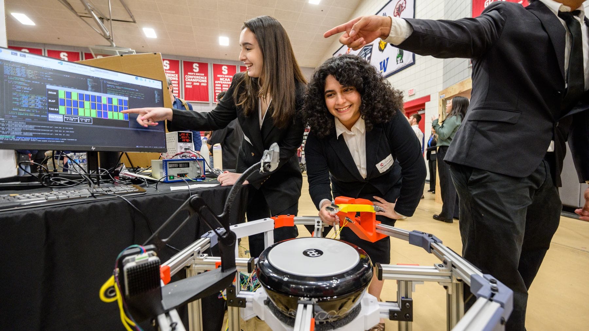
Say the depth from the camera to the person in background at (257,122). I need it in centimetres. 147 cm.
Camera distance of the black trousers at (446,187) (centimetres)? 309 cm.
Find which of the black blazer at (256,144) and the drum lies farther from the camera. The black blazer.
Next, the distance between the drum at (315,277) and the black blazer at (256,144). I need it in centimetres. 85 cm.
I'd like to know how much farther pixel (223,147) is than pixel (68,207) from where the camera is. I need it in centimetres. 221 cm.
